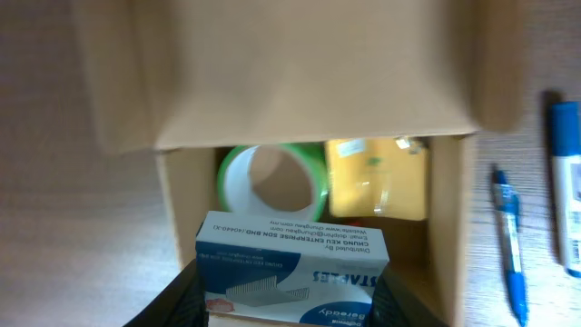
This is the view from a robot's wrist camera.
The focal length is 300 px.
Work out which of the spot at pixel (x=566, y=211) and the spot at pixel (x=218, y=142) is closer to the camera. Answer in a sentence. Comparing the spot at pixel (x=566, y=211) and the spot at pixel (x=218, y=142), the smaller distance from the camera belongs to the spot at pixel (x=218, y=142).
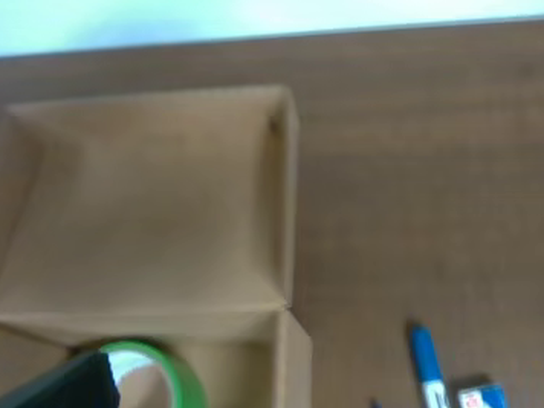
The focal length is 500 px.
Work out which of the spot at pixel (x=174, y=75) and the spot at pixel (x=494, y=275) is closer to the camera. Answer in a sentence. Comparing the spot at pixel (x=174, y=75) and the spot at pixel (x=494, y=275), the smaller distance from the camera belongs to the spot at pixel (x=494, y=275).
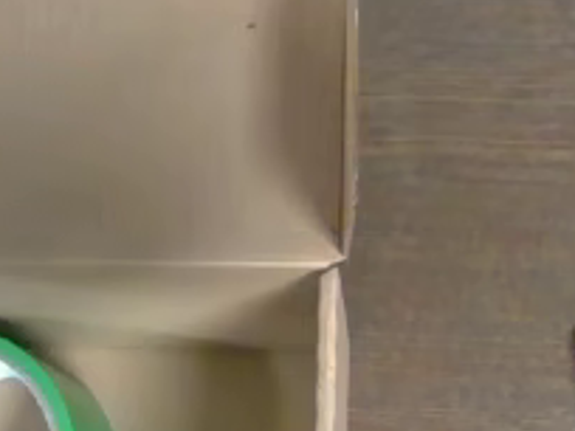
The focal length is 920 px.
Work out which of the spot at pixel (x=424, y=209) and the spot at pixel (x=319, y=130) is closer to the camera. Answer in a sentence. Comparing the spot at pixel (x=424, y=209) and the spot at pixel (x=319, y=130), the smaller distance from the camera belongs to the spot at pixel (x=319, y=130).
